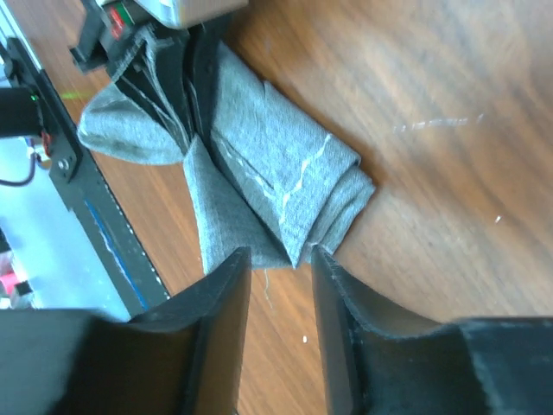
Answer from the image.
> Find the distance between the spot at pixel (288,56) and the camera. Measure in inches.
8.7 in.
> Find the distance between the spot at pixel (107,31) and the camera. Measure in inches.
7.1 in.
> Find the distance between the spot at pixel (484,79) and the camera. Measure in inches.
6.3 in.
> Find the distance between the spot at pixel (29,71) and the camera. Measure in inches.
17.2 in.
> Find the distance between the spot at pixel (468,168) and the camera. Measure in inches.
6.9 in.
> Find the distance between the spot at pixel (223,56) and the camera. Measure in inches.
9.2 in.
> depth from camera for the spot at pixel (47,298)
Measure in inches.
27.0 in.
